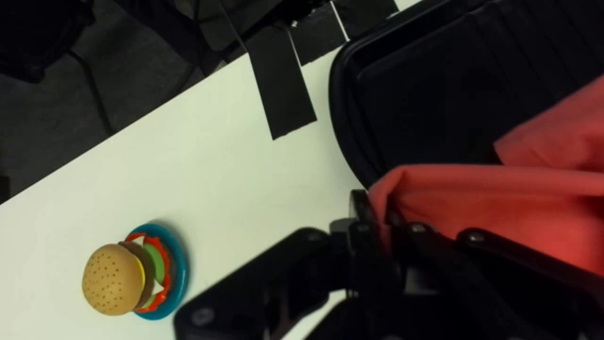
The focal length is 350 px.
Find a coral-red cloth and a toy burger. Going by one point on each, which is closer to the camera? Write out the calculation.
Coral-red cloth: at (531, 199), depth ≈ 18.5 cm
Toy burger: at (135, 272), depth ≈ 31.7 cm
Compare the depths: 18.5 < 31.7
Closer: coral-red cloth
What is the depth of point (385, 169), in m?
0.280
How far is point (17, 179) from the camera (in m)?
1.662
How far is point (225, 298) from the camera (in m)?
0.092
